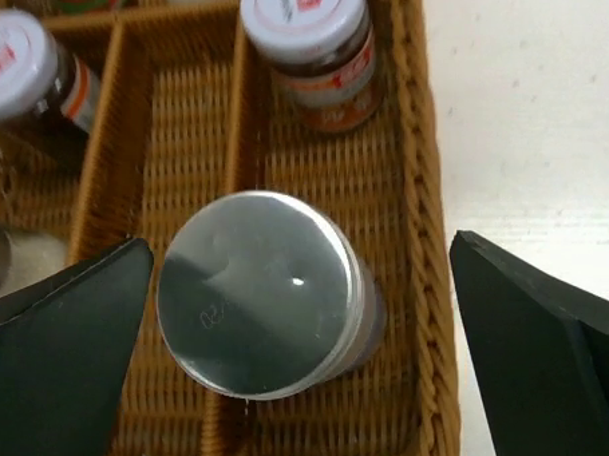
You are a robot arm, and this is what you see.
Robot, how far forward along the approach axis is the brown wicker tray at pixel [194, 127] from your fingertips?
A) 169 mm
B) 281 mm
A) 169 mm
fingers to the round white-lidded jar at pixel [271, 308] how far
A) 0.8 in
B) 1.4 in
A) 0.8 in
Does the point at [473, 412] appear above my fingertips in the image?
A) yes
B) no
B) no
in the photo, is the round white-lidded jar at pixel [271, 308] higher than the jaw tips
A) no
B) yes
A) no
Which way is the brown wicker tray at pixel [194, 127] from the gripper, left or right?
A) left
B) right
A) left
